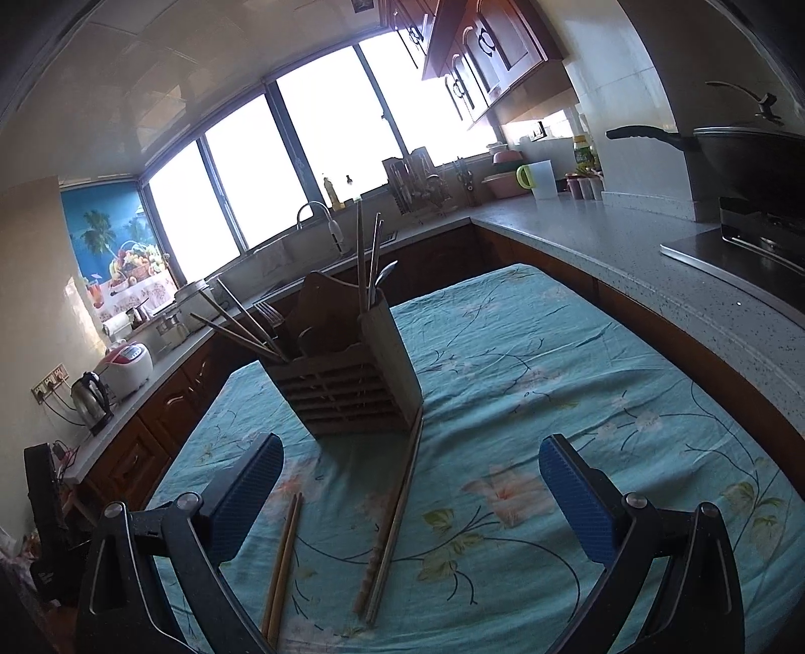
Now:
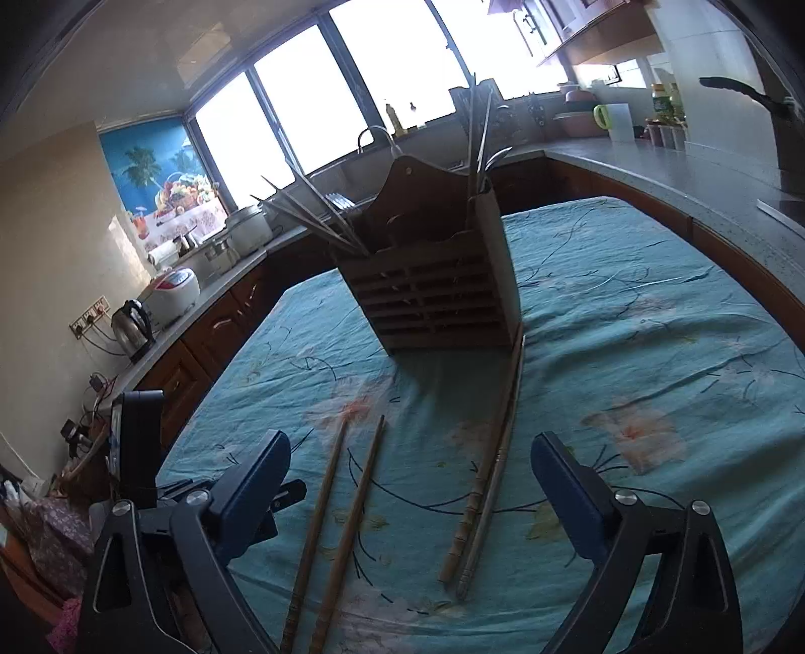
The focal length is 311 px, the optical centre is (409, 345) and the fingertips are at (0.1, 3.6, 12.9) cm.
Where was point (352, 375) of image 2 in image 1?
[287, 457]
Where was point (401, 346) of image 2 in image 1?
[323, 432]
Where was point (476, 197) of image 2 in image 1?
[363, 315]
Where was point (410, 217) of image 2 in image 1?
[317, 330]
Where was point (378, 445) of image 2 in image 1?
[305, 514]
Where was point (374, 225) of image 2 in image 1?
[292, 334]
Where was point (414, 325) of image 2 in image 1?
[331, 416]
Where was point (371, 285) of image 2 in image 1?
[293, 386]
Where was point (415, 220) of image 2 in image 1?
[322, 332]
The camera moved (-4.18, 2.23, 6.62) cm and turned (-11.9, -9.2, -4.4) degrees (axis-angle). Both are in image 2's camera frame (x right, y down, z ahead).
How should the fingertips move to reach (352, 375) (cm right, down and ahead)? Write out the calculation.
Same point in image 1: (287, 457)
Lens distortion: too large to triangulate
Estimated depth ≈ 33.8 cm
Right of the camera = (x - centre x) * depth / focal length = (352 - 409) * 33.8 / 311 = -6.2 cm
Down from the camera = (y - centre y) * depth / focal length = (375 - 345) * 33.8 / 311 = 3.3 cm
Offset = (right, down, depth) - fingertips = (-6.2, 3.3, 33.8) - (0.1, 3.6, 12.9) = (-6.3, -0.3, 20.9) cm
Between the fingers? no
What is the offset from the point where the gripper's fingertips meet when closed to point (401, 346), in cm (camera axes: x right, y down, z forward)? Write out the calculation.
Same point in image 1: (323, 432)
Lens distortion: too large to triangulate
Estimated depth ≈ 32.8 cm
Right of the camera = (x - centre x) * depth / focal length = (401 - 409) * 32.8 / 311 = -0.8 cm
Down from the camera = (y - centre y) * depth / focal length = (346 - 345) * 32.8 / 311 = 0.1 cm
Offset = (right, down, depth) - fingertips = (-0.8, 0.1, 32.8) - (0.1, 3.6, 12.9) = (-0.9, -3.5, 19.9) cm
Between the fingers? no
